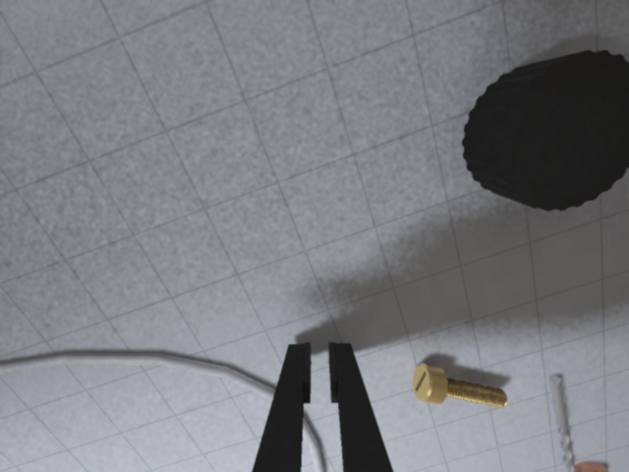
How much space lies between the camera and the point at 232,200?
112 millimetres

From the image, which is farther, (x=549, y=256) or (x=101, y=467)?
(x=101, y=467)

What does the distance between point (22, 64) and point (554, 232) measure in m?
0.191

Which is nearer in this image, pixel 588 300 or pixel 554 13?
pixel 554 13

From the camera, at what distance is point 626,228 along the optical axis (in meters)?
0.125

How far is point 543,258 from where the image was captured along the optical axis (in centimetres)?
12.7

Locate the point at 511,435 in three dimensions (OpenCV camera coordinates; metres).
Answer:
(0.101, 0.102, 0.162)

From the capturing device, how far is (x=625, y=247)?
0.418 ft

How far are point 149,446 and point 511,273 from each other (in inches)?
7.18

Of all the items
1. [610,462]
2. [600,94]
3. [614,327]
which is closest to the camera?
[600,94]

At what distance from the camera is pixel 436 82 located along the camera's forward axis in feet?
0.336

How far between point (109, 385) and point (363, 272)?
12.1 centimetres

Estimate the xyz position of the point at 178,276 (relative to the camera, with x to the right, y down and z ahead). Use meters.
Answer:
(-0.052, 0.016, 0.121)

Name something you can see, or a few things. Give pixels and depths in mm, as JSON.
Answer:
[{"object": "bolt", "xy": [438, 387], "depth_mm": 130}, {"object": "cap", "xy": [552, 131], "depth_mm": 89}]

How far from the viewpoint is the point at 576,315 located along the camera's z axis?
0.452 feet

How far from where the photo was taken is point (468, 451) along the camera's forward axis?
0.165m

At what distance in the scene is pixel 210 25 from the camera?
0.308 feet

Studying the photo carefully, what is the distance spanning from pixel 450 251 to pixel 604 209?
2.38 inches
